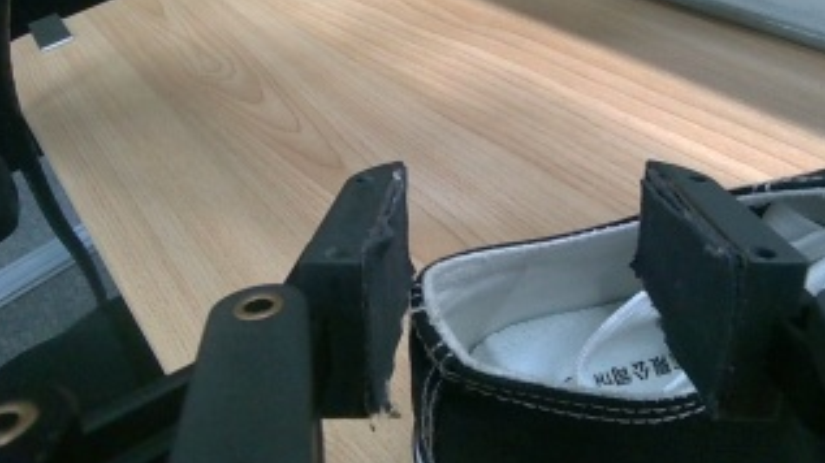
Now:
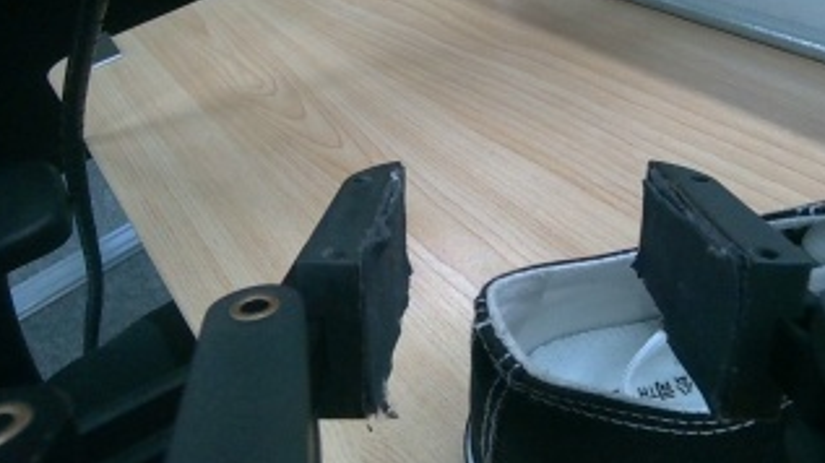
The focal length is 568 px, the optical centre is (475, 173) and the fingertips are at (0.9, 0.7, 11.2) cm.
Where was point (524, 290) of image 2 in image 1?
[466, 274]
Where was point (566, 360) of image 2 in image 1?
[518, 347]
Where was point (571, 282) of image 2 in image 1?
[521, 265]
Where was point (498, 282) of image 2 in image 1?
[436, 266]
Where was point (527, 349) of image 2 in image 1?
[475, 337]
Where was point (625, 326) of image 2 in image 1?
[583, 310]
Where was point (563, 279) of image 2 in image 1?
[511, 262]
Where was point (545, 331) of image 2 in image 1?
[496, 318]
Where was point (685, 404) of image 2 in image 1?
[642, 390]
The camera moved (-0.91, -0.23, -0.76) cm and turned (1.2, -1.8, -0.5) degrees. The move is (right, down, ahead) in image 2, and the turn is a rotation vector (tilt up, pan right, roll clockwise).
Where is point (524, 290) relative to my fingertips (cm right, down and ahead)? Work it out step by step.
Same point in image 1: (466, 274)
Lens distortion: small
Corrected for the turn = (466, 274) rotated by (-1.2, 1.8, 0.5) degrees = (483, 286)
Shift in x = 483 - 524 = -41 px
Pixels from centre = 483 - 475 = 8 px
Depth = (focal length × move right - pixels from centre × move ahead) / shift = (568 × (-0.91) - 8 × (-0.76)) / (-41) = (-516.88 - (-6.08)) / (-41) = -510.8 / (-41) = 12.5 cm
Right of the camera = (x - centre x) × depth / focal length = (524 - 475) × 12.5 / 568 = 1.1 cm
Down from the camera = (y - centre y) × depth / focal length = (290 - 173) × 12.5 / 568 = 2.6 cm
From the fingertips = (right, down, depth) - fingertips = (1.1, 2.6, 12.5) - (0.9, 0.7, 11.2) = (0.2, 1.9, 1.3) cm
Between the fingers? no
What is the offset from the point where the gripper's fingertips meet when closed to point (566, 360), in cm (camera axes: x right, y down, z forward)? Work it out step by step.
Same point in image 1: (518, 347)
Lens distortion: small
Corrected for the turn = (518, 347) rotated by (-1.2, 1.8, 0.5) degrees = (535, 361)
Shift in x = 535 - 566 = -31 px
Pixels from centre = 535 - 475 = 60 px
Depth = (focal length × move right - pixels from centre × move ahead) / shift = (568 × (-0.91) - 60 × (-0.76)) / (-31) = (-516.88 - (-45.6)) / (-31) = -471.28 / (-31) = 15.2 cm
Right of the camera = (x - centre x) × depth / focal length = (566 - 475) × 15.2 / 568 = 2.4 cm
Down from the camera = (y - centre y) × depth / focal length = (360 - 173) × 15.2 / 568 = 5.0 cm
From the fingertips = (right, down, depth) - fingertips = (2.4, 5.0, 15.2) - (0.9, 0.7, 11.2) = (1.5, 4.3, 4.0) cm
Between the fingers? no
